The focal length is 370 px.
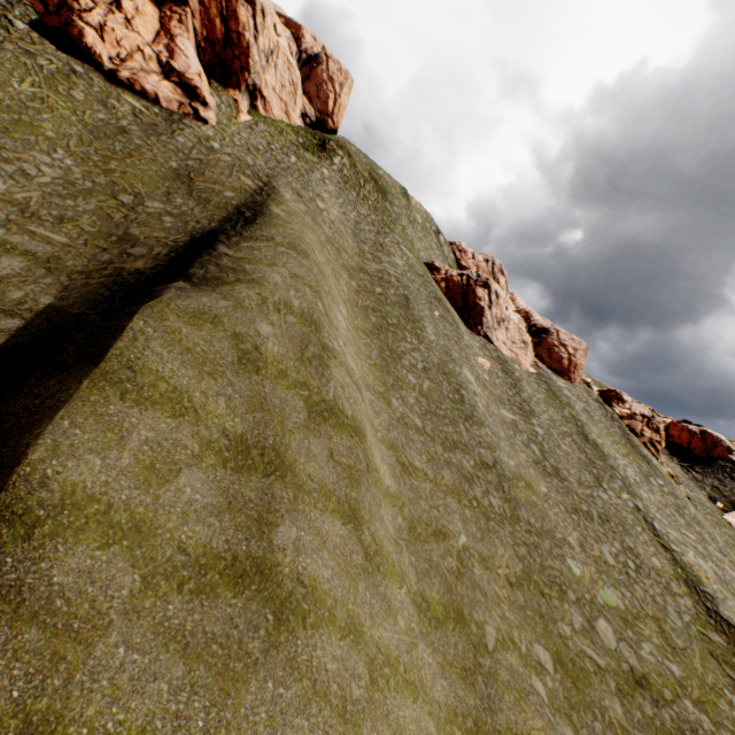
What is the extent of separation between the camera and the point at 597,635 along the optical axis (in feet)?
62.6

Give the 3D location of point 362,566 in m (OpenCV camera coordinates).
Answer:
(-0.17, 6.43, 11.85)

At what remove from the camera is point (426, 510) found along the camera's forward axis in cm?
1803

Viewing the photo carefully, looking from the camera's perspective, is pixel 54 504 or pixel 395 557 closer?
pixel 54 504

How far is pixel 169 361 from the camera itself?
10977 millimetres

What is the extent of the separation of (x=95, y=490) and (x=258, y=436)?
4524 millimetres

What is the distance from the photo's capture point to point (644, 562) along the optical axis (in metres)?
25.8

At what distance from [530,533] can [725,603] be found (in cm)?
1685

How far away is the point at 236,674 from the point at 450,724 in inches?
331

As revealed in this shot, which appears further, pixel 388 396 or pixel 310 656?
pixel 388 396

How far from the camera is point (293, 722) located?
763 centimetres

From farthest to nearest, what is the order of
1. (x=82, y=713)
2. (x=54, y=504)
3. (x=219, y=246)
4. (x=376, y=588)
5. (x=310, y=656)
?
(x=219, y=246), (x=376, y=588), (x=310, y=656), (x=54, y=504), (x=82, y=713)

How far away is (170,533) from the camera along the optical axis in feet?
28.3

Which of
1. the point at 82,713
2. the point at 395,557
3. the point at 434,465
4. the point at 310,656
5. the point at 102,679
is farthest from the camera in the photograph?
the point at 434,465

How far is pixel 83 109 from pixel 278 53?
26.5m

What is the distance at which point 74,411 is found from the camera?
870 centimetres

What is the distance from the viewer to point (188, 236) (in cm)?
2067

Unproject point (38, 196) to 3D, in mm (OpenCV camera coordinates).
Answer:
(-17277, -8955, 19297)

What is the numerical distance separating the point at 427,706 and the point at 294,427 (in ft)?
30.9

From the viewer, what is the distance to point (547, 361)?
4744 centimetres

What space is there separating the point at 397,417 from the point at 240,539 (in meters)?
13.1

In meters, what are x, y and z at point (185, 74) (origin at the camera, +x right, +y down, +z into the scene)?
(-16.13, -26.00, 32.56)

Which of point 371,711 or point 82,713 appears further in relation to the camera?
point 371,711
